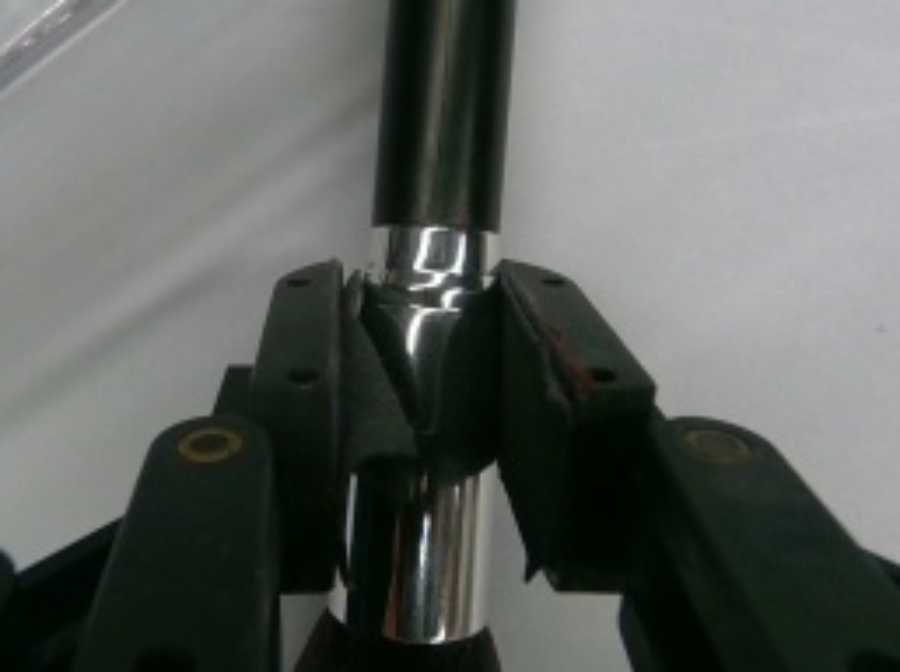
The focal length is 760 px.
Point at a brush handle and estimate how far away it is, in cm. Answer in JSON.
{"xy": [450, 54], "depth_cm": 7.8}
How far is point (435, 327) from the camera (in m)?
0.078
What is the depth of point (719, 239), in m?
0.110
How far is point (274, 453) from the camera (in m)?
0.070
